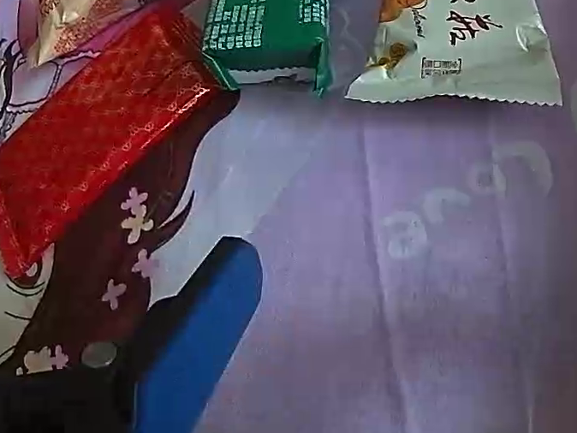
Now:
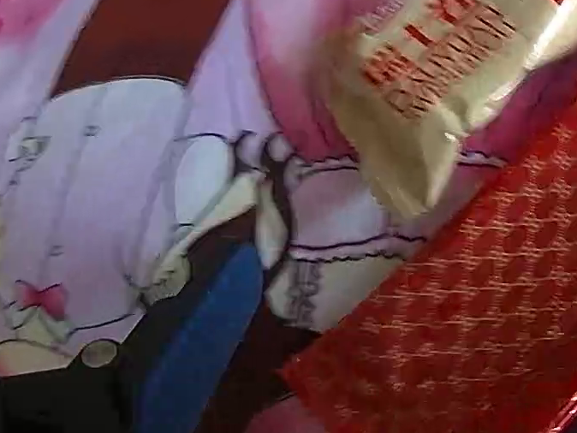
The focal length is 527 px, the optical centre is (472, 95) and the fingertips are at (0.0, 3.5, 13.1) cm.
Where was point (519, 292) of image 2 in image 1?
[75, 124]
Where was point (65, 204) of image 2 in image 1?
out of view
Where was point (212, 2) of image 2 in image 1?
out of view
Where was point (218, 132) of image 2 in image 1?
out of view
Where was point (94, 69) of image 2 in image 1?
out of view
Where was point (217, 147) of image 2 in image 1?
out of view
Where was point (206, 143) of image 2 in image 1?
out of view
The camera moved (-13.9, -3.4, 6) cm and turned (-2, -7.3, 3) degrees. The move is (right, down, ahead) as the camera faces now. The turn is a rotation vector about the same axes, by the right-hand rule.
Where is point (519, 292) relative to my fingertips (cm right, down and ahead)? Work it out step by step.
Match in image 1: (75, 124)
Lens distortion: too large to triangulate
Estimated depth: about 11.6 cm
Right of the camera: about 1.1 cm
Down from the camera: about 4.6 cm
Offset = (right, down, depth) - fingertips = (1.1, 4.6, 11.6) - (0.0, 3.5, 13.1) = (1.1, 1.1, -1.5) cm
Between the fingers? yes
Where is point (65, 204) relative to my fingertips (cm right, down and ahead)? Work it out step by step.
Match in image 1: out of view, so can't triangulate
Estimated depth: about 13.7 cm
Right of the camera: about -13.9 cm
Down from the camera: about 3.7 cm
Offset = (right, down, depth) - fingertips = (-13.9, 3.7, 13.7) - (0.0, 3.5, 13.1) = (-13.9, 0.2, 0.6) cm
Between the fingers? no
